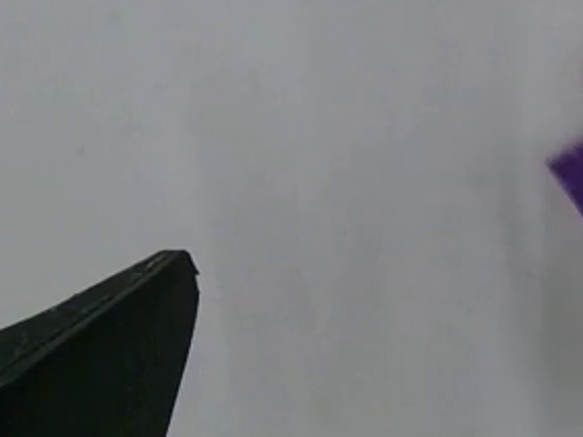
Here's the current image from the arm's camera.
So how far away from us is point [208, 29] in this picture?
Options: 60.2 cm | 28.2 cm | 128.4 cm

28.2 cm

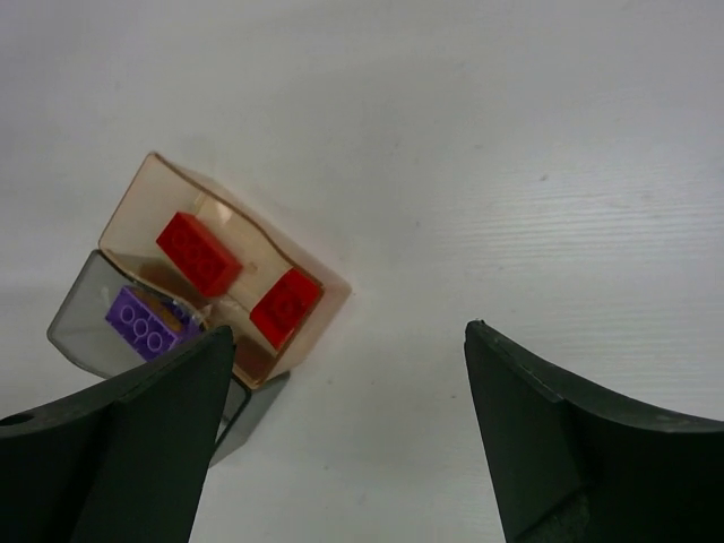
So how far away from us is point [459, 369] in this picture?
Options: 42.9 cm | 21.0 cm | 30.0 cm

30.0 cm

